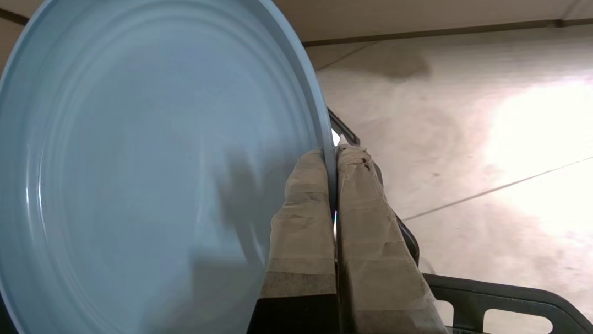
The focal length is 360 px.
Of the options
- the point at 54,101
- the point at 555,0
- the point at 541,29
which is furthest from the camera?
the point at 541,29

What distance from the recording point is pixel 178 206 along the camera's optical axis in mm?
187

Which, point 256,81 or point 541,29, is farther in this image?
point 541,29

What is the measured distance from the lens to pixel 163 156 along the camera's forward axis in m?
0.19

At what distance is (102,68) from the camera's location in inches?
7.66

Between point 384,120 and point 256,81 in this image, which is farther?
point 384,120

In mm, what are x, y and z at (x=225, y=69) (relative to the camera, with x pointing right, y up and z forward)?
(-34, 47, 173)

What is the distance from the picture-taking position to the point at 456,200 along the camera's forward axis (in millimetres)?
604

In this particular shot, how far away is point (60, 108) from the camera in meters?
0.20

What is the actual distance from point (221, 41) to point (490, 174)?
553 mm

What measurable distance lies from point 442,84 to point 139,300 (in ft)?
1.91

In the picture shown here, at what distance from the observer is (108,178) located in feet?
0.66

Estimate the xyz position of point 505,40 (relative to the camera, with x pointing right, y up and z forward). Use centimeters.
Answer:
(34.5, 20.8, 57.6)

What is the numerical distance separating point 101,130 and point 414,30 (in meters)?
0.54

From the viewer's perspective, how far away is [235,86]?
17.2 centimetres

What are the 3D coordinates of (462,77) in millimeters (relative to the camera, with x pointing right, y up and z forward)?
(284, 152, 601)

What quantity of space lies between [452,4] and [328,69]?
0.861ft

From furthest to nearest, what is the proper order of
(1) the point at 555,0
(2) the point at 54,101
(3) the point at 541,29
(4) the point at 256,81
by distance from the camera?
(3) the point at 541,29
(1) the point at 555,0
(2) the point at 54,101
(4) the point at 256,81

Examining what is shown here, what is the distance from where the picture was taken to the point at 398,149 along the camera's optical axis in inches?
25.32

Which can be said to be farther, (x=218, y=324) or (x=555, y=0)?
(x=555, y=0)

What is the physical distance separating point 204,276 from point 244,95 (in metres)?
0.09

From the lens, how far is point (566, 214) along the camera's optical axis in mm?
544
